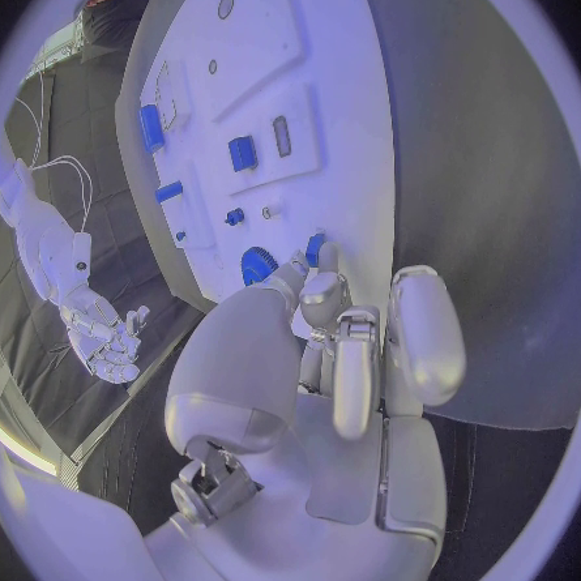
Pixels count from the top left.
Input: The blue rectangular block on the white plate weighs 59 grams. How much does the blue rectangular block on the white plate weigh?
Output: The blue rectangular block weighs 59 grams.
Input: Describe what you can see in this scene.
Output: A robot hand with thick pale fingers is reaching over a white table that holds several blue parts and flat white plates with cut-out holes. A second robot arm with an open hand is on the left, with thin white cables running from it. Dark fabric-like material covers the background behind it.
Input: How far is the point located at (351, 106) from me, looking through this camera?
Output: 86 mm.
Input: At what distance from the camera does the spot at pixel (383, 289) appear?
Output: 138 mm.
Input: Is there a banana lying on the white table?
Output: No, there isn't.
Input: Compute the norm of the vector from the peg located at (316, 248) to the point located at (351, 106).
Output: 85 mm.
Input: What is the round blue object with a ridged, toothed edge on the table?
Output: It looks like a blue plastic gear.
